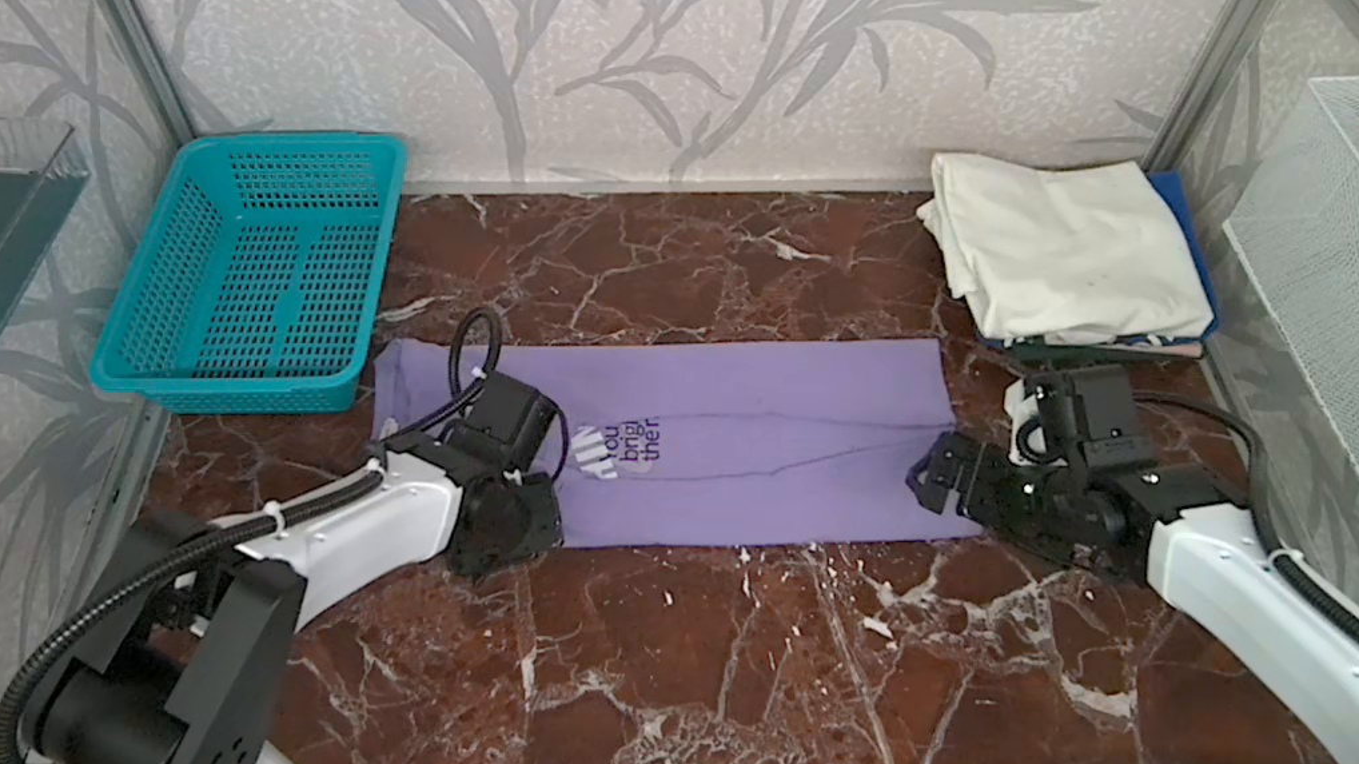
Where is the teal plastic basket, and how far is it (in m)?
(259, 283), 1.143 m
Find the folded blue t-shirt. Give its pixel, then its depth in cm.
(1171, 182), 121.2 cm
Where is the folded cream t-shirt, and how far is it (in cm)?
(1090, 251), 106.1 cm
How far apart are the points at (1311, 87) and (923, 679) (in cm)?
59.5
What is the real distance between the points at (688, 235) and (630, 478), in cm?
34.2
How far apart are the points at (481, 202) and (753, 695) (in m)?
0.669
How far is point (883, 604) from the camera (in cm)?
90.3
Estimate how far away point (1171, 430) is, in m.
1.016
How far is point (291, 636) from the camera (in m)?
0.483
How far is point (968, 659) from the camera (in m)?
0.871
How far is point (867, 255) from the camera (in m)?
1.184
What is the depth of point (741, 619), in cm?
89.4
